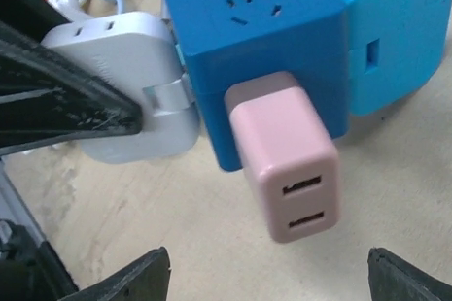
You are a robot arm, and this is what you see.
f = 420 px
[request] Vertically in the image, from the blue cube socket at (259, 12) to the pink plug at (288, 151): up or down?
[reply] down
[request] moving the gripper 10 centimeters forward: do the fingertips end up past the white plug at (119, 46)? Reply YES or NO.
[reply] YES
[request] In image coordinates, is the end effector's position right of the white plug at (119, 46)? Reply YES or NO.
[reply] YES
[request] right or left: where does the white plug at (119, 46) have to go to get to the pink plug at (288, 151)?
[reply] right
[request] To be placed on the pink plug at (288, 151), does the white plug at (119, 46) have to go down or up in the frame?
[reply] down
[request] With a forward move of 12 centimeters, do the fingertips end up short of where they'd be level with the blue cube socket? Reply YES or NO.
[reply] NO
[request] Toward which side of the frame must the blue cube socket be moved to get to the white plug at (119, 46)? Say left or right.
[reply] left
